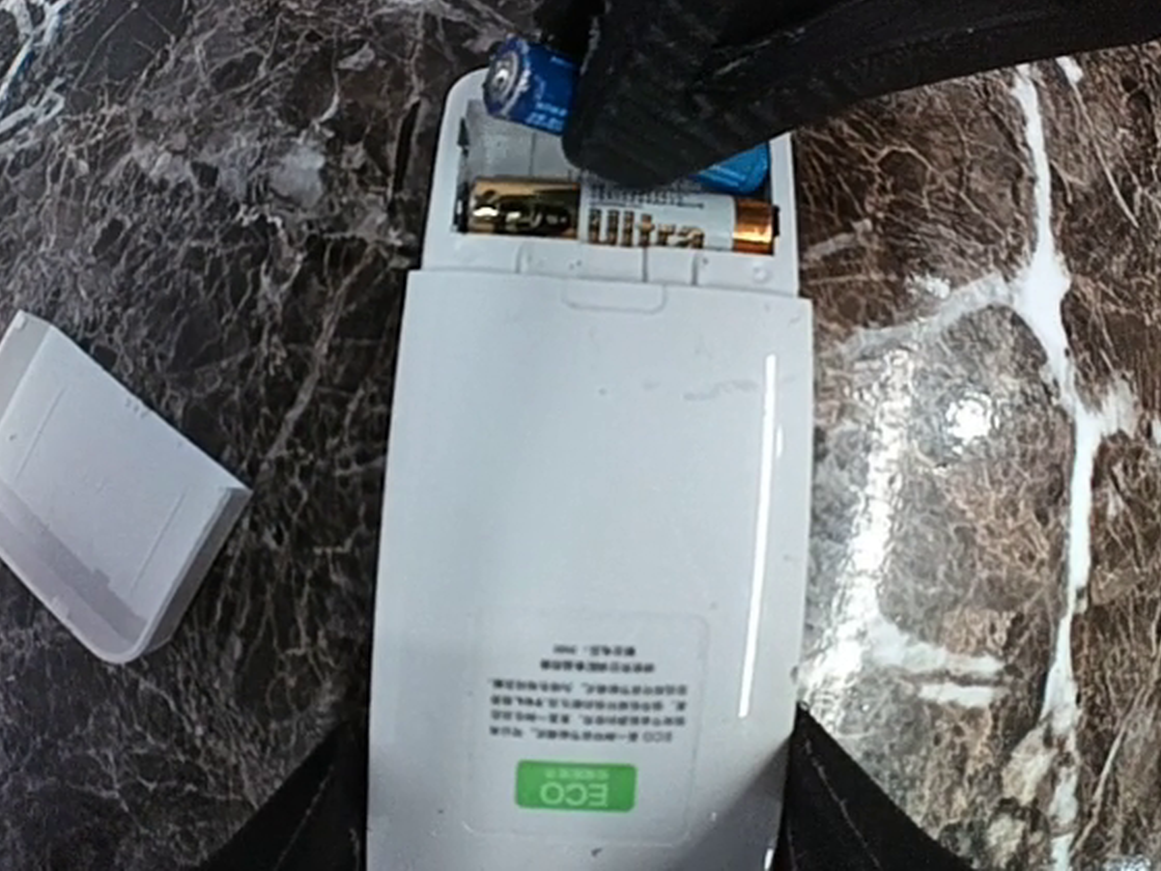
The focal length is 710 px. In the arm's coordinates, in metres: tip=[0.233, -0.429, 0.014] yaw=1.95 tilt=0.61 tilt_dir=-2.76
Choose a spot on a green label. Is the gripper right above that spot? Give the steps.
Green label: pixel (560, 787)
Where the gripper would land: (571, 752)
Offset right in the picture ≈ -0.001 m
Offset up in the picture ≈ 0.002 m
Picture right, in the arm's axes = (cos(yaw), sin(yaw)) = (cos(1.95), sin(1.95)) = (-0.370, 0.929)
Picture up, in the arm's axes = (-sin(yaw), cos(yaw)) = (-0.929, -0.370)
Move = offset right · picture right + offset up · picture up = -0.001 · (-0.370, 0.929) + 0.002 · (-0.929, -0.370) = (-0.001, -0.002) m
New position = tip + move = (0.233, -0.429) + (-0.001, -0.002) = (0.232, -0.431) m
Distance to move = √((-0.001)² + (-0.002)²) = 0.002 m
Lined up (within 0.02 m)? 0.002 < 0.02, so yes
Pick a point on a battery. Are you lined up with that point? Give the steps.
Battery: pixel (537, 208)
Where the gripper would land: (571, 752)
Offset right in the picture ≈ -0.003 m
Offset up in the picture ≈ 0.077 m
Picture right, in the arm's axes = (cos(yaw), sin(yaw)) = (cos(1.95), sin(1.95)) = (-0.370, 0.929)
Picture up, in the arm's axes = (-sin(yaw), cos(yaw)) = (-0.929, -0.370)
Move = offset right · picture right + offset up · picture up = -0.003 · (-0.370, 0.929) + 0.077 · (-0.929, -0.370) = (-0.070, -0.031) m
New position = tip + move = (0.233, -0.429) + (-0.070, -0.031) = (0.163, -0.460) m
Distance to move = √((-0.070)² + (-0.031)²) = 0.077 m
Lined up (within 0.02 m)? 0.077 ≥ 0.02, so no
